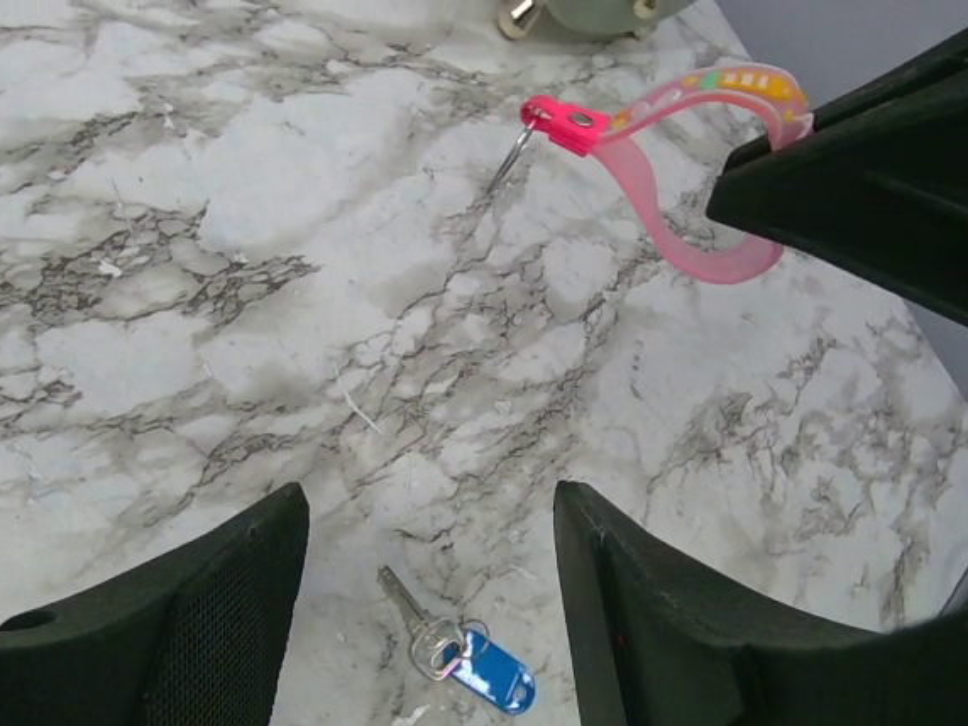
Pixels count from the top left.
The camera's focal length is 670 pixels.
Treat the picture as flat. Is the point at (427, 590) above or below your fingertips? In the picture, the point at (427, 590) is below the fingertips.
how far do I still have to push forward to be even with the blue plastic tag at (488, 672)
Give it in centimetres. 1.8 cm more.
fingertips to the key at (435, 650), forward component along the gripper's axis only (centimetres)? 2.3 cm ahead.
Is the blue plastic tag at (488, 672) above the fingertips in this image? No.
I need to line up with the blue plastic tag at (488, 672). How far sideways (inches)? Roughly 0.7 in to the right for the blue plastic tag at (488, 672).
